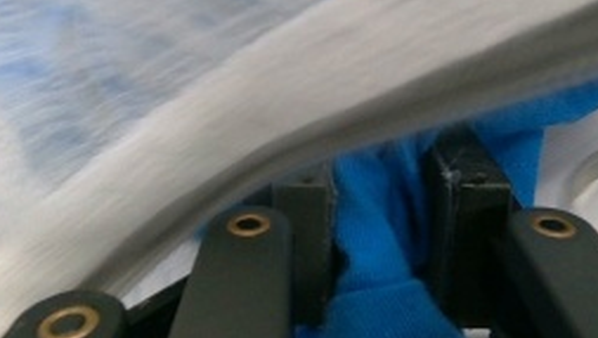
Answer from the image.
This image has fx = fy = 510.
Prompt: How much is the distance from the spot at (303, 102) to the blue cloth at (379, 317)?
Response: About 3.9 cm, straight-line.

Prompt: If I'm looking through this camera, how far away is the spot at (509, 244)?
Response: About 7.3 cm.

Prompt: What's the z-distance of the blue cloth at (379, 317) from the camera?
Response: Looks like 8.5 cm.

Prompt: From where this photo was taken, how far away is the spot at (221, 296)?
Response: The depth is 6.2 cm.

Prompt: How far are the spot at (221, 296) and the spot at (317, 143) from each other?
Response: About 2.6 cm, straight-line.

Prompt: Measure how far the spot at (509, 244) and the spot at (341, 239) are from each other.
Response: Best guess: 2.7 cm.

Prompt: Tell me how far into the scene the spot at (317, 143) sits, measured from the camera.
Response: It's 7.5 cm away.

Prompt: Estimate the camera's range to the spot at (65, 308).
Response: It's roughly 6.5 cm from the lens.

